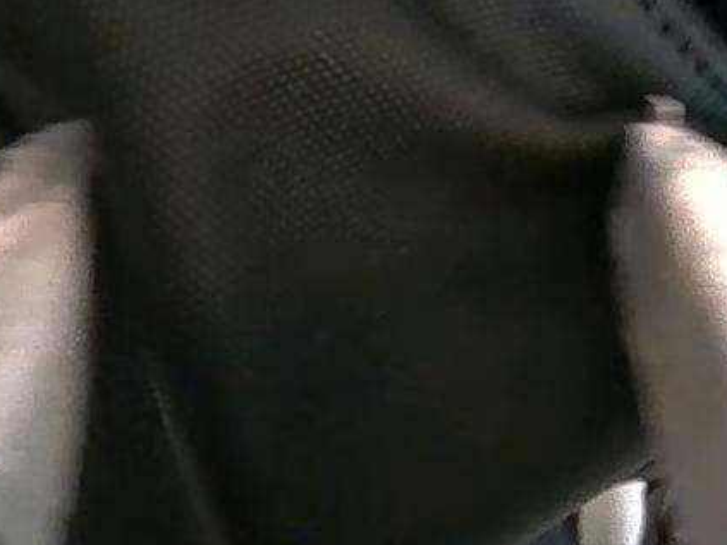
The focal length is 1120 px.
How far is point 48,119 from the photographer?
0.123 m

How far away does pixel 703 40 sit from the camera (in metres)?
0.135

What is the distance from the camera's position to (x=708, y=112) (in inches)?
5.29

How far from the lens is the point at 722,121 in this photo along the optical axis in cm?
13.5
